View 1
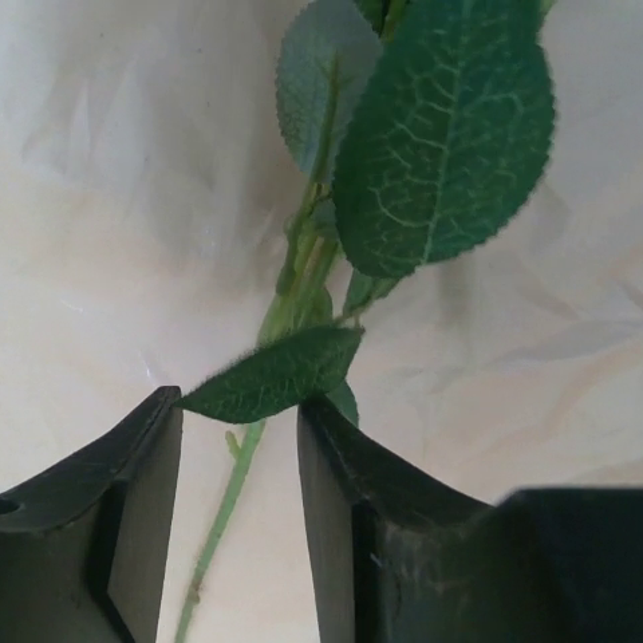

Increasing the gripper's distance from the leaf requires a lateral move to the left.
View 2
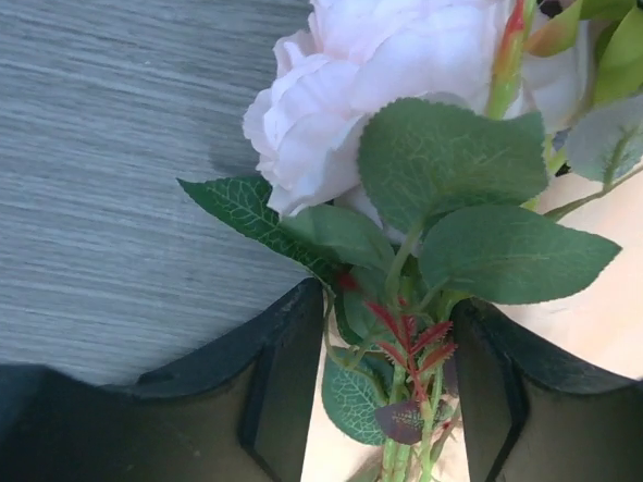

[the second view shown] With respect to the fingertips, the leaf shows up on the right side of the frame.
